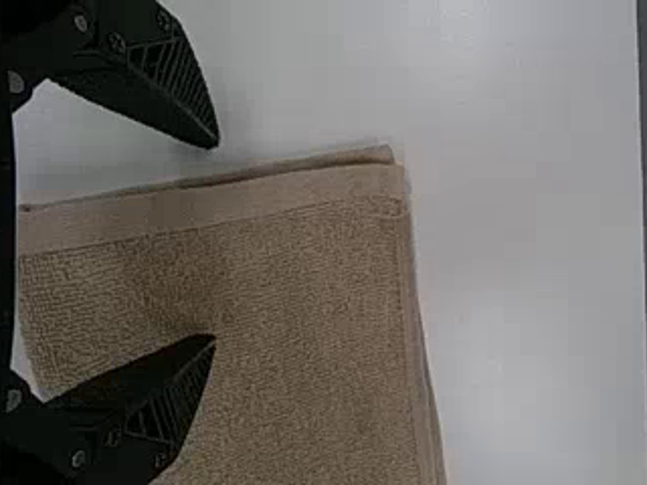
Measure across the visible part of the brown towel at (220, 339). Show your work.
Physical size ~ 16.9 cm
Edge pixels: (32, 364), (417, 315)
Size in pixels = sqrt((417 - 32)**2 + (364 - 315)**2) = 388 px
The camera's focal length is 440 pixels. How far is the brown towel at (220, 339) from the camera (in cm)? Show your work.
Depth = focal length * physical size / size in pixels = 440 * 16.9 / 388 = 19.2 cm
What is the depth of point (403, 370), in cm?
23.6
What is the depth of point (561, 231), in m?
0.269
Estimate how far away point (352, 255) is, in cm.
21.6
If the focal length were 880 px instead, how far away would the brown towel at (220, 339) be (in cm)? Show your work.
Depth = focal length * physical size / size in pixels = 880 * 16.9 / 388 = 38.3 cm
